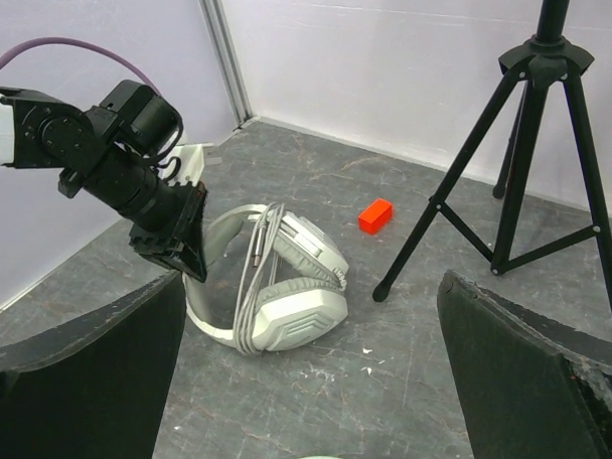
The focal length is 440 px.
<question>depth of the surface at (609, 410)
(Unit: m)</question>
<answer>approx. 0.061 m</answer>
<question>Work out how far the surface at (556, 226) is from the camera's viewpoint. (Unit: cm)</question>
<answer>approx. 59.4 cm</answer>
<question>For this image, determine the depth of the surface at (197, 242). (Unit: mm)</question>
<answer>approx. 540 mm</answer>
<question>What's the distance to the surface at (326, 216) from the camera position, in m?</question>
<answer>approx. 0.686 m</answer>
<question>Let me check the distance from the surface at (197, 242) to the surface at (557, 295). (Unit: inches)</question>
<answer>approx. 17.4 in</answer>
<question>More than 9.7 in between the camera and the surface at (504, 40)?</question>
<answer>yes</answer>
